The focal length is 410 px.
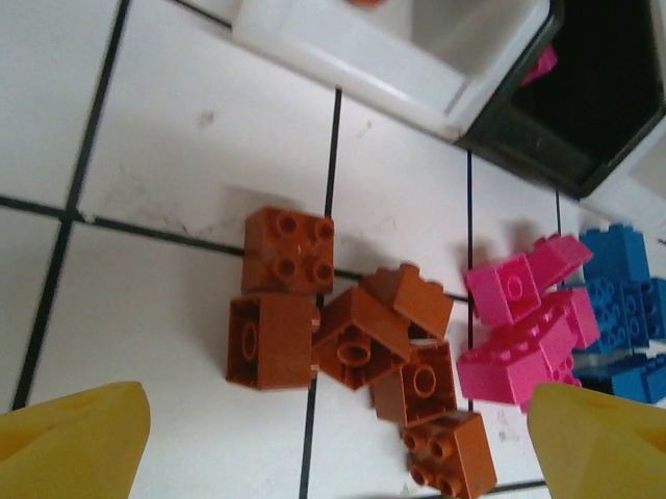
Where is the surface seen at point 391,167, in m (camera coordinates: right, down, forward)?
(0.033, -0.045, 0.221)

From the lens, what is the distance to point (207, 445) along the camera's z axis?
0.147m

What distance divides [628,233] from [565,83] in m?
0.117

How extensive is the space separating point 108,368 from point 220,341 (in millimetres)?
38

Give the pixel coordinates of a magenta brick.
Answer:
[539, 64]

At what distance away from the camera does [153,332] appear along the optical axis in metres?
0.144

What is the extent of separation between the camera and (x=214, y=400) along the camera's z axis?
0.151 meters

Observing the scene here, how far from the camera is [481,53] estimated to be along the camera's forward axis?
0.195 meters

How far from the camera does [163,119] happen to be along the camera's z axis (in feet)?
0.521

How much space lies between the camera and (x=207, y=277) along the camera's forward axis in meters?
0.158

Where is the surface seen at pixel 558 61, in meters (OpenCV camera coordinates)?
(0.166, -0.139, 0.297)

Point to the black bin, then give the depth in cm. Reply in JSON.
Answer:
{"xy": [520, 146], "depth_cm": 22.7}

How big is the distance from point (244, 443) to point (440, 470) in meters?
0.087

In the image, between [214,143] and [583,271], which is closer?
[214,143]

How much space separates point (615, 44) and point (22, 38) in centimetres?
32.2

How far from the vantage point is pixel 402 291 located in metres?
0.168

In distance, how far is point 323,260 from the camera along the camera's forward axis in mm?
159

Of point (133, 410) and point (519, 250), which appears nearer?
point (133, 410)

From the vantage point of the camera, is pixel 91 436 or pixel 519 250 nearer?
pixel 91 436
